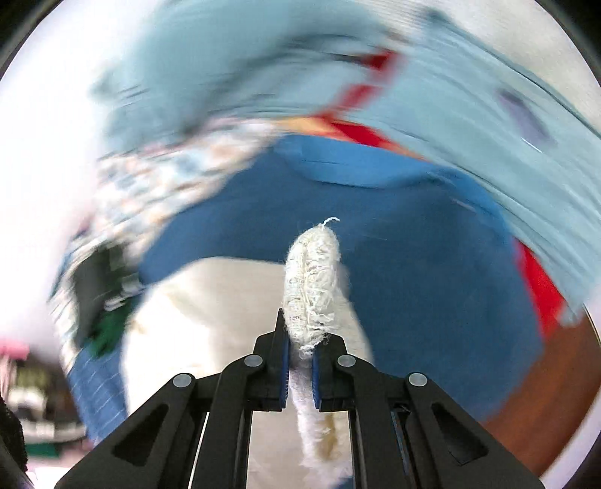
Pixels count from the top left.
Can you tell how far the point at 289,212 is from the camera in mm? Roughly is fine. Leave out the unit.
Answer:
454
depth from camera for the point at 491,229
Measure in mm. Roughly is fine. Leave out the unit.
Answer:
322
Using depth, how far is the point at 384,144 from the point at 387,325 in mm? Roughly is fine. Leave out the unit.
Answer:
373
